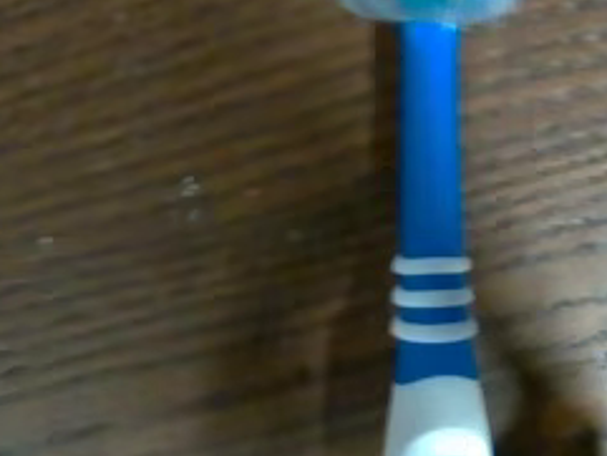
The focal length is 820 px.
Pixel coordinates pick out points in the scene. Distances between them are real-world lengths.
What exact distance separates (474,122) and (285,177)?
0.89 inches

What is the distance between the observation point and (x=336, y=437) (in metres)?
0.10

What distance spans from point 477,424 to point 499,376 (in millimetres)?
11

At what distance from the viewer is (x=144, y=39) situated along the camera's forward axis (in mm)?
94

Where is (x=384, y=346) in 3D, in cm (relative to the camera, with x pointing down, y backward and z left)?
(1.5, -10.0, -1.0)

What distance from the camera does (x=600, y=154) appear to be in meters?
0.09

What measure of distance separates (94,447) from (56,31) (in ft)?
0.17

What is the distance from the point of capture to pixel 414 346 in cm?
9.1

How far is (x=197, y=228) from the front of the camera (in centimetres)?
9.8

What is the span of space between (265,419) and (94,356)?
0.074ft

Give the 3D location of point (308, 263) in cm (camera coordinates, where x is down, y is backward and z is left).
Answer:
(0.4, -9.8, -0.1)

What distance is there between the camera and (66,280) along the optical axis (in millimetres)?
101

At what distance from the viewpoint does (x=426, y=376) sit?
9.0 cm

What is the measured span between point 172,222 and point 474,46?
40mm

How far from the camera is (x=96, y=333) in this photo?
0.10 meters

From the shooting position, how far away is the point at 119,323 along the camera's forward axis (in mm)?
102

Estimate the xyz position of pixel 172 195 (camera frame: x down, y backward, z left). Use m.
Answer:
(-0.004, -0.098, 0.015)

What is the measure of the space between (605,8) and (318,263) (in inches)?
1.71
